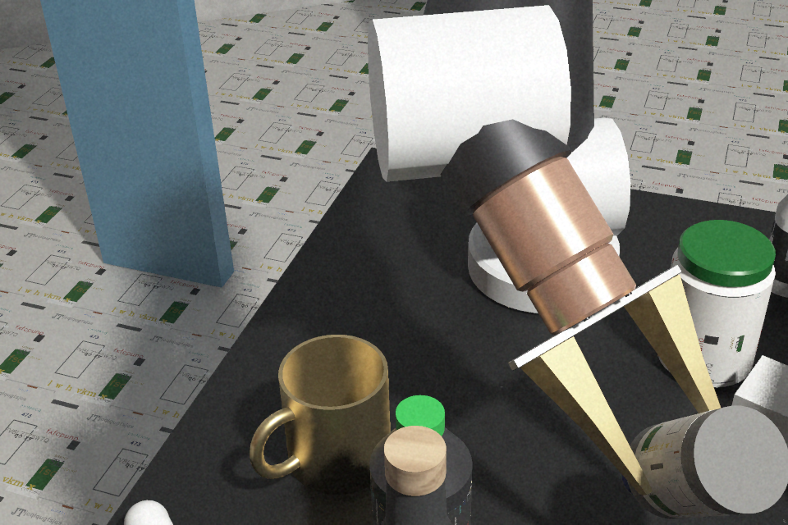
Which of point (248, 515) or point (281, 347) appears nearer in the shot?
point (248, 515)

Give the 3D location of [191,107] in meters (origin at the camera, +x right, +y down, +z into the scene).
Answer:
(-0.389, -0.298, 2.016)

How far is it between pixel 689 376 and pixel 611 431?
6.7cm

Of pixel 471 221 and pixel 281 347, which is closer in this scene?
pixel 281 347

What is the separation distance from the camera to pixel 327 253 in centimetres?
102.1

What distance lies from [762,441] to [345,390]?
0.330 meters

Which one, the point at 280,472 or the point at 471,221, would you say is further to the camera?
the point at 471,221

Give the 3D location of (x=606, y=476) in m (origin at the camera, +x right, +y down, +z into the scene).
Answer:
(0.160, 0.161, 0.788)

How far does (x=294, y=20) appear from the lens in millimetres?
3392

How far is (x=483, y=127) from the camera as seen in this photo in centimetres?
64.9

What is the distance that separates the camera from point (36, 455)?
1906 millimetres

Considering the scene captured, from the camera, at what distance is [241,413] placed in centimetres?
85.0

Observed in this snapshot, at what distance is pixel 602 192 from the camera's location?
0.887 meters

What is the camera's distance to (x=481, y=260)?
950 millimetres

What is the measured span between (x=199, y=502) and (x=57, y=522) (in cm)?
112.5

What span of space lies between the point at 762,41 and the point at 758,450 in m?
2.849

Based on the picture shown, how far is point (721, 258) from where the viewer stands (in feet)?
2.625
